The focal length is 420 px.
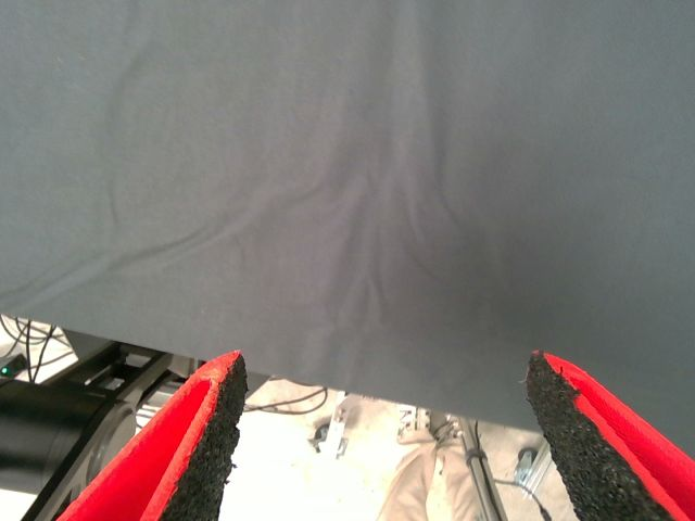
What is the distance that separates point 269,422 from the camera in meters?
1.58

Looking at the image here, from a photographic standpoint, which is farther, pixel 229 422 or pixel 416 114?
pixel 416 114

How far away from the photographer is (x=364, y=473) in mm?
1667

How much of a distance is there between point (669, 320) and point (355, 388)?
21.2 cm

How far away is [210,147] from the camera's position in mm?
231

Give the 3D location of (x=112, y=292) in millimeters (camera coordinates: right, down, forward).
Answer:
(-152, 15, 266)

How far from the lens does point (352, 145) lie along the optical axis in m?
0.23

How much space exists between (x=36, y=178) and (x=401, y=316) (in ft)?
0.76

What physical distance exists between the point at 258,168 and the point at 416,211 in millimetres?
93

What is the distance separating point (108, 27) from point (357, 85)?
0.426 ft

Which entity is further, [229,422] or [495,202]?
[495,202]

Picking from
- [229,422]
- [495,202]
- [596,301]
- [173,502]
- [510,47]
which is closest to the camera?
[173,502]

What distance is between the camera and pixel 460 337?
0.909 ft

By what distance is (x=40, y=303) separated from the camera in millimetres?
269

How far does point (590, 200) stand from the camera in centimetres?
24.1

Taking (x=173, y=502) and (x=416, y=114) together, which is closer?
(x=173, y=502)

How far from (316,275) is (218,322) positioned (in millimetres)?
73

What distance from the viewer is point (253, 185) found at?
9.43 inches

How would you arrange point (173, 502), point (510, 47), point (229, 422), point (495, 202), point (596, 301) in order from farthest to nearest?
point (596, 301) → point (495, 202) → point (510, 47) → point (229, 422) → point (173, 502)

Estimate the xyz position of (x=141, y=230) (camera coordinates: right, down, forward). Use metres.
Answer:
(-0.125, -0.023, 0.250)

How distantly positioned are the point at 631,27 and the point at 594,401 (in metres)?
0.22

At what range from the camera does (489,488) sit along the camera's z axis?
1092 mm

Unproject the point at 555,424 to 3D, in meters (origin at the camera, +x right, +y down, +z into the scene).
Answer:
(0.042, 0.032, 0.086)
